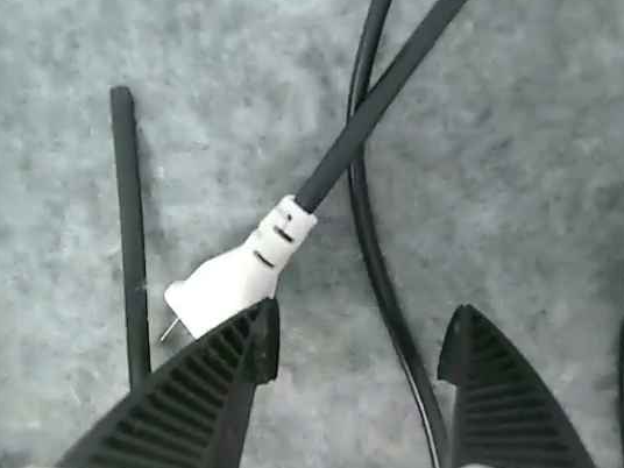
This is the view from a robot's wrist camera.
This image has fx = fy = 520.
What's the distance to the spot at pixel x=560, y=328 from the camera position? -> Approximately 13.0cm.
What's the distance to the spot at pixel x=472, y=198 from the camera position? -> Approximately 13.1cm.
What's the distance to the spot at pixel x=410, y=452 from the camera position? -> Approximately 13.5cm.
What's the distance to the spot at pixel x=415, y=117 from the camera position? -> Approximately 13.2cm.
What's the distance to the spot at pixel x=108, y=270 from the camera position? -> Approximately 14.1cm.
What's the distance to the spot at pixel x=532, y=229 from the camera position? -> Approximately 13.0cm.
